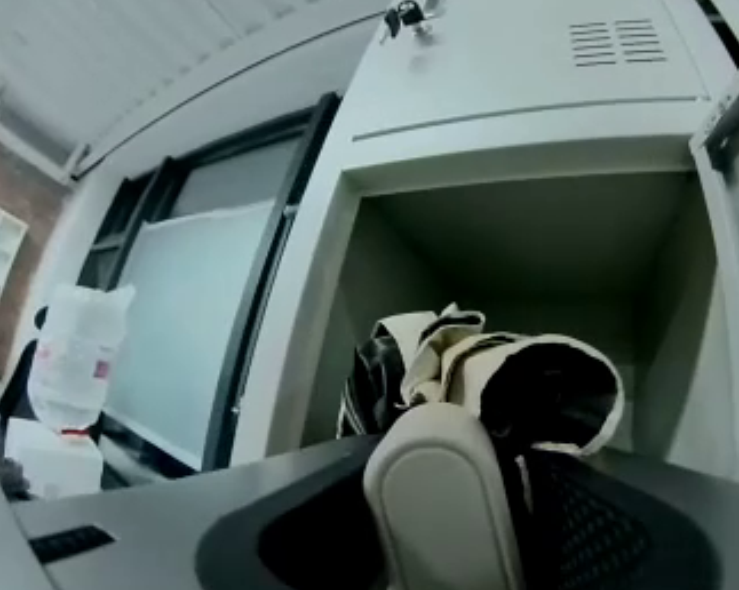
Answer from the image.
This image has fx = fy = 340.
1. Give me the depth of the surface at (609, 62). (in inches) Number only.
6.4
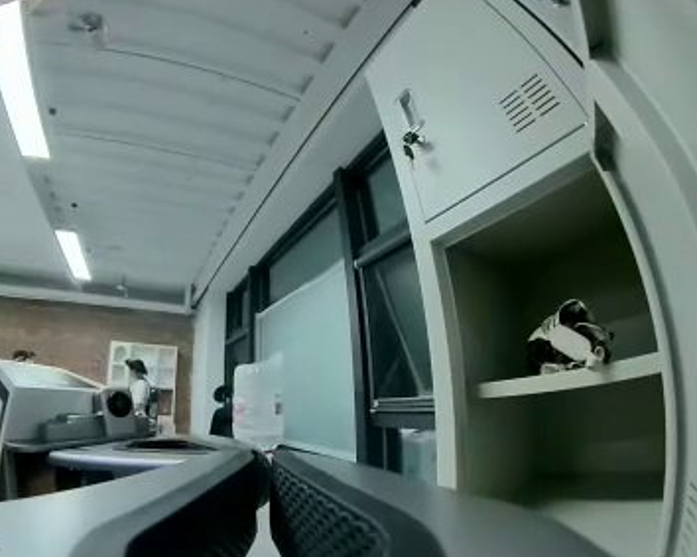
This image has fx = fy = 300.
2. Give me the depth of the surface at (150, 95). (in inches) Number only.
56.7
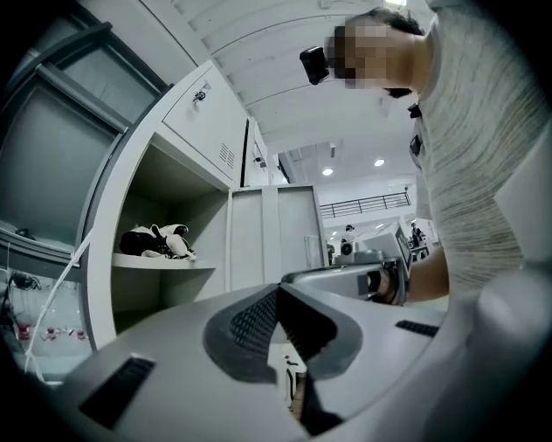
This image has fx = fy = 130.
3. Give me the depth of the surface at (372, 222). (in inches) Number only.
183.5
